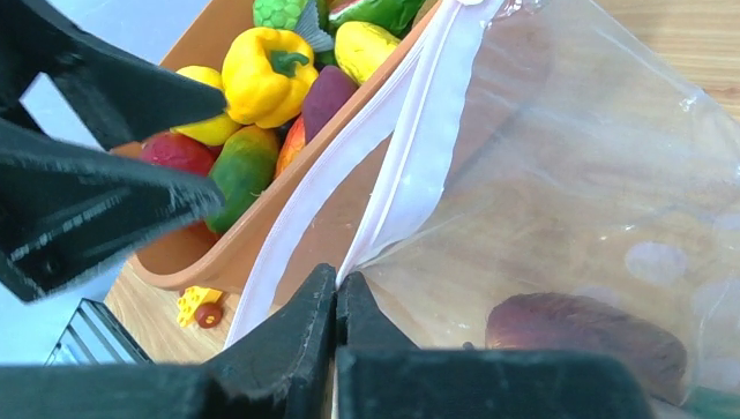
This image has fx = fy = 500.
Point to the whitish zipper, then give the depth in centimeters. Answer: (415, 117), 13.6 centimeters
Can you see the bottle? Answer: no
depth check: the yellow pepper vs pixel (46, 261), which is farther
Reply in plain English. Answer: The yellow pepper is further away.
